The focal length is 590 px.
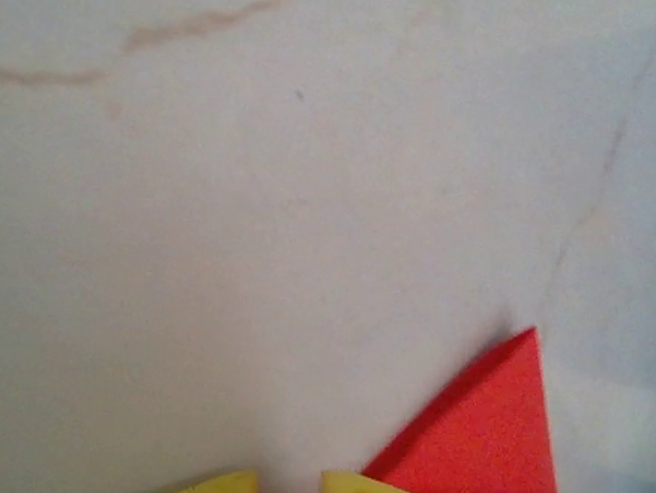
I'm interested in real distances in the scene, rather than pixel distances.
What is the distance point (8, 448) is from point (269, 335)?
40 millimetres

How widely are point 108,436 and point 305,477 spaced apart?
0.126 ft

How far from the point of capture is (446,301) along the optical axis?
0.122m

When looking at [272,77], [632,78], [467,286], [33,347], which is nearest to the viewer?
[33,347]

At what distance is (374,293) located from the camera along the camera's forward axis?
10.7 cm

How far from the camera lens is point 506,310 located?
13.8 centimetres

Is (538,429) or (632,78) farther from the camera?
(632,78)

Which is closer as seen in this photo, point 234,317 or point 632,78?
point 234,317

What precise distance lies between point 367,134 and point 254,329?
3.8 centimetres

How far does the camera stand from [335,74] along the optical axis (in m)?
0.096

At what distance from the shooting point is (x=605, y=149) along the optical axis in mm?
165

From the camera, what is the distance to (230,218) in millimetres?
84

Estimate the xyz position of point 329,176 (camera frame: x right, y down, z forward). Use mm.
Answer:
(0, -11, 97)

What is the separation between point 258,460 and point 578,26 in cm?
12.5

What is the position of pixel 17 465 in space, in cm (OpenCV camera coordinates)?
(-3.7, 2.6, 6.6)

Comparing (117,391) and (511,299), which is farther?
(511,299)

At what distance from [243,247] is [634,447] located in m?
0.177

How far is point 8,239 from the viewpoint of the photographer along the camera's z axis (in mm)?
64

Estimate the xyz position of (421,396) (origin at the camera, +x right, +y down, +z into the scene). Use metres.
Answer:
(0.019, 0.030, 0.119)

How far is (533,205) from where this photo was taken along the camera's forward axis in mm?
142

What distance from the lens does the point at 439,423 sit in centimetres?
11.7

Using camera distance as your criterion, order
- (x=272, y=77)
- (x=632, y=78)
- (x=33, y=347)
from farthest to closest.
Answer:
(x=632, y=78), (x=272, y=77), (x=33, y=347)

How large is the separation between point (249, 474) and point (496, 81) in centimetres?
9.2
